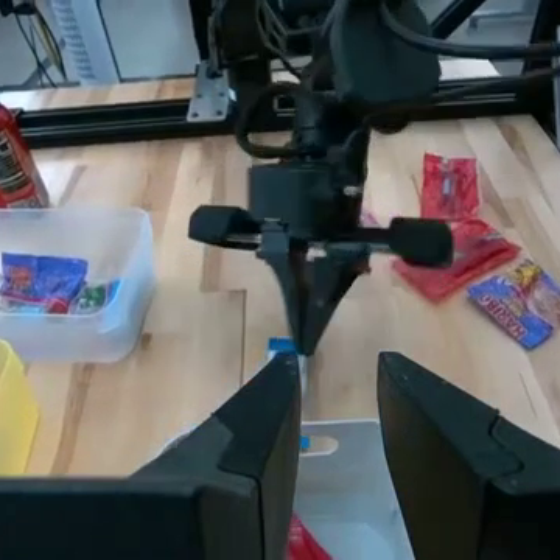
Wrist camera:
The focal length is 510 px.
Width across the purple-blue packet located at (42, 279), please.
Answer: 4cm
